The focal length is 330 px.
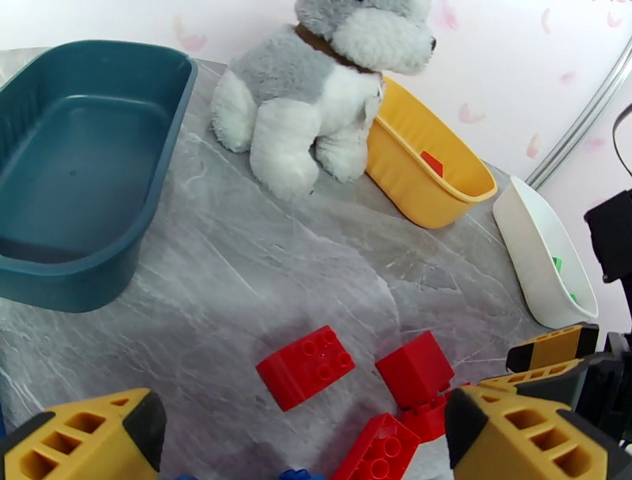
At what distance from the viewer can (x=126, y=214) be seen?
20.1cm

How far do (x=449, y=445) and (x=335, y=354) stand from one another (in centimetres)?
10.6

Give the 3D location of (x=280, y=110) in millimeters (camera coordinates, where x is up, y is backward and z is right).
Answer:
(102, -234, -19)

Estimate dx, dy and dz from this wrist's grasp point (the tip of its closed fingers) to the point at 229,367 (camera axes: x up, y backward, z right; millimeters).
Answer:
(-20, -86, -46)

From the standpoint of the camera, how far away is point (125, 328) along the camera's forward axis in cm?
16.2

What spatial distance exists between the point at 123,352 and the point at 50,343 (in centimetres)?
4.6

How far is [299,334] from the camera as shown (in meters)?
0.207

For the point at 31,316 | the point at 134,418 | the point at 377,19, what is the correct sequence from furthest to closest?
the point at 377,19, the point at 31,316, the point at 134,418

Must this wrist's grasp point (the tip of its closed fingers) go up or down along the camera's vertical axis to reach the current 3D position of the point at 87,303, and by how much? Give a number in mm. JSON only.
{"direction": "up", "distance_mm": 19}

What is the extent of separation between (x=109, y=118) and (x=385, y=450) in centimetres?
34.0

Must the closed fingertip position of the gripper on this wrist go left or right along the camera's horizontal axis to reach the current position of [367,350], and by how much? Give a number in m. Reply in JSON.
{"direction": "right", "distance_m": 0.040}

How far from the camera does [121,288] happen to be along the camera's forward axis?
163mm

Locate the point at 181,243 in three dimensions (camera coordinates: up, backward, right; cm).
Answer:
(0.3, -21.0, -8.3)

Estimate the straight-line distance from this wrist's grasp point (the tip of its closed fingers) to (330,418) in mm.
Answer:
105

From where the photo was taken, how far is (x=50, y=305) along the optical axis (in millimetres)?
132

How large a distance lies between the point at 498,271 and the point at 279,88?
0.330 metres

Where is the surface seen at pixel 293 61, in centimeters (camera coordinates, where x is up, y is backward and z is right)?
(13.7, -21.6, -1.0)

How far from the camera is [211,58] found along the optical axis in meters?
0.386

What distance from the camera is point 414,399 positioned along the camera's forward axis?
0.189 meters

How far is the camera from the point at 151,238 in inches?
7.97

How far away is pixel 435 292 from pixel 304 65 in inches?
8.79

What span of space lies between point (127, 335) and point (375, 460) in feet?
0.505

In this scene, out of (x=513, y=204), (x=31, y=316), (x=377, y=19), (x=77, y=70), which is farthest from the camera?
(x=513, y=204)

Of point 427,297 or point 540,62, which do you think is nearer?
point 427,297

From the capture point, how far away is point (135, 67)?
0.794ft

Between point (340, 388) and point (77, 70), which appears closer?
point (340, 388)

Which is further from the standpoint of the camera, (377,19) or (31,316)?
(377,19)
